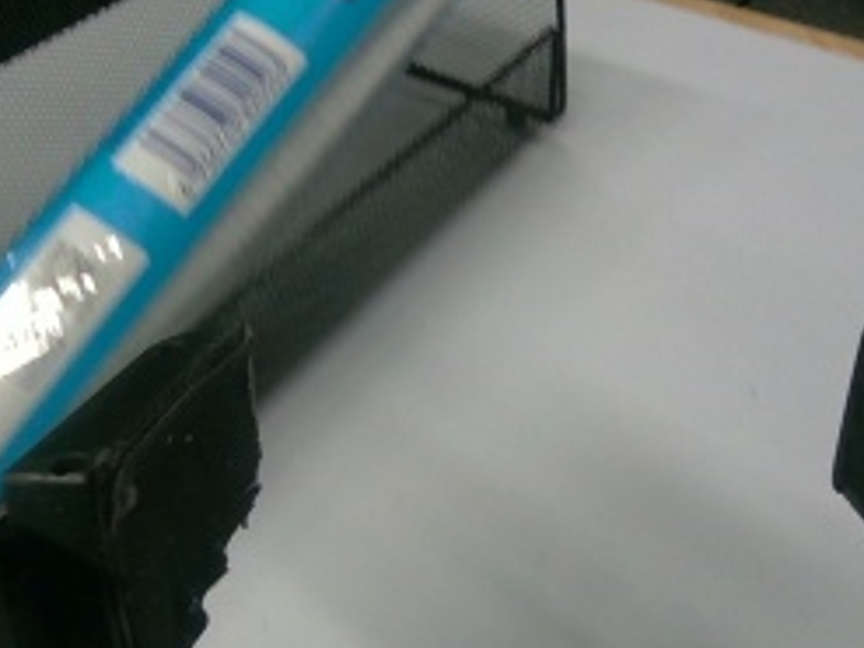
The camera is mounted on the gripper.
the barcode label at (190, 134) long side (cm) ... 6
